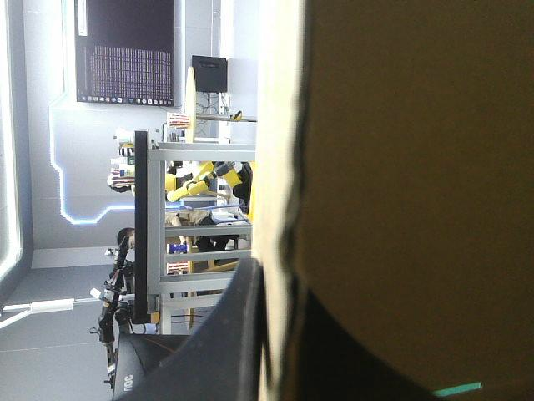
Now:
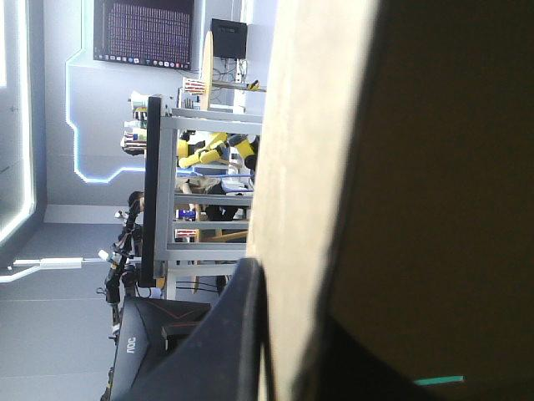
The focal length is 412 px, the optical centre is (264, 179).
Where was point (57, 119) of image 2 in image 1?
[41, 163]
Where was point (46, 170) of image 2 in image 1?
[32, 214]
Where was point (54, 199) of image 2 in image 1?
[41, 244]
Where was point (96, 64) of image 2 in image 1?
[79, 106]
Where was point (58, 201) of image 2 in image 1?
[45, 246]
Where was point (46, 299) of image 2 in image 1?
[36, 347]
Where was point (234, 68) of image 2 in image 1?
[217, 102]
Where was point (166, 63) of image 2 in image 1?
[149, 101]
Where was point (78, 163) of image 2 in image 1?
[65, 205]
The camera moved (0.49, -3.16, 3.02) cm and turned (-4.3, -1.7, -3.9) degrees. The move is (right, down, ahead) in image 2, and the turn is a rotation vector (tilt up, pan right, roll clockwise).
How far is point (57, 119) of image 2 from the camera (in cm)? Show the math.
In image 1: (41, 163)
Lens distortion: small
With the camera's turn undone = (41, 163) rotated by (4.3, 1.7, 3.9) degrees = (58, 118)
Parallax in x = 58 - 57 = 1 px, too small to triangulate
Estimated depth: about 554.6 cm
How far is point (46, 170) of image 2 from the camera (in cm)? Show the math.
In image 1: (32, 214)
Lens distortion: small
With the camera's turn undone = (32, 214) rotated by (4.3, 1.7, 3.9) degrees = (48, 168)
Parallax in x = 48 - 46 = 2 px, too small to triangulate
Estimated depth: about 569.5 cm
